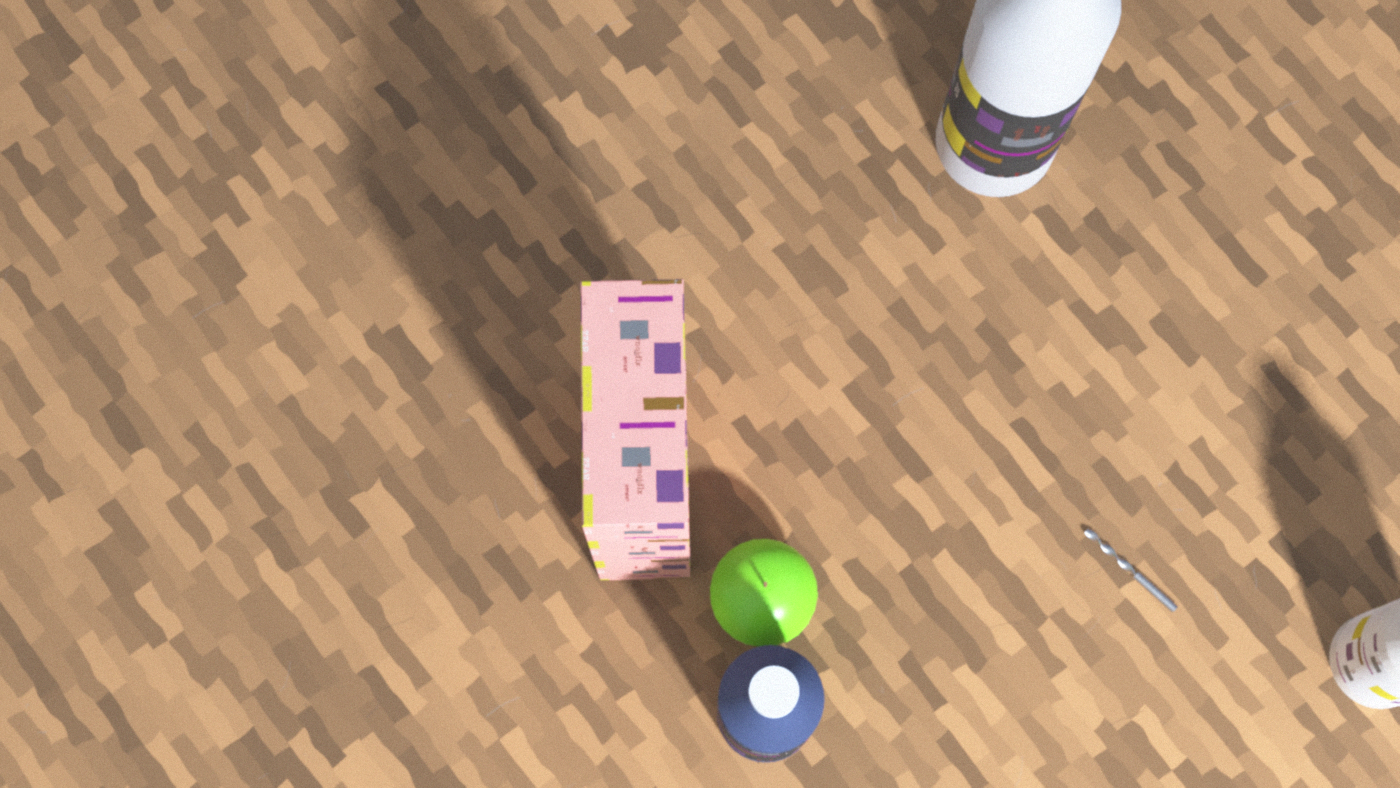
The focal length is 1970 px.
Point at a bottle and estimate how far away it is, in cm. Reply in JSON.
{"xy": [769, 703], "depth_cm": 118.8}
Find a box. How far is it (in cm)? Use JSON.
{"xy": [635, 428], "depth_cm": 117.3}
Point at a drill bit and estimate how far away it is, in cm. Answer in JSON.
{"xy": [1137, 574], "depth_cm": 136.3}
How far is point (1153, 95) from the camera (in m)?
1.455
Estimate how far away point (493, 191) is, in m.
1.437
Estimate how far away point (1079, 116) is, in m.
1.451
